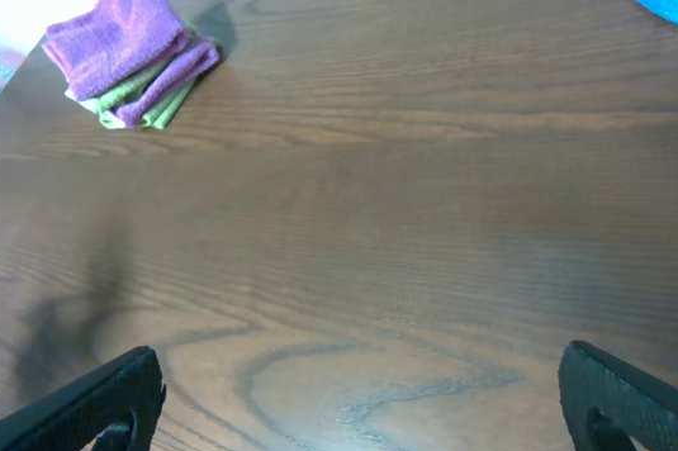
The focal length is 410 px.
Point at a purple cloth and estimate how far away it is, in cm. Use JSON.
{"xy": [194, 61], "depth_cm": 50.9}
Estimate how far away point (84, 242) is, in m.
0.474
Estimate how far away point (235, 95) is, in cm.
48.8
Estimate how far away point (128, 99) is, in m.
0.490
